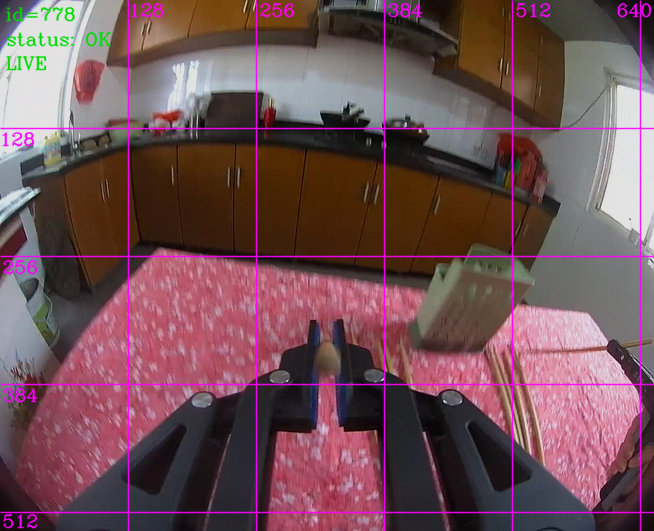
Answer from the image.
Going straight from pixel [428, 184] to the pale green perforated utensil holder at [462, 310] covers 1.23 meters.
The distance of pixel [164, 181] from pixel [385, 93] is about 1.63 meters.
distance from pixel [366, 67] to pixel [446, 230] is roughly 1.31 meters
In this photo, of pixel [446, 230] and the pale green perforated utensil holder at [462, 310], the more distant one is pixel [446, 230].
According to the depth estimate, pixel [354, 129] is 1.34 meters from the camera.
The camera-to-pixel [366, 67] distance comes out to 1.38 meters.
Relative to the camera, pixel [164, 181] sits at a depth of 1.25 meters.
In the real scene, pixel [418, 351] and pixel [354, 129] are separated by 1.39 meters, point to point.
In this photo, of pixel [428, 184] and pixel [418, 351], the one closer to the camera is pixel [418, 351].
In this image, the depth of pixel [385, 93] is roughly 1.49 meters.
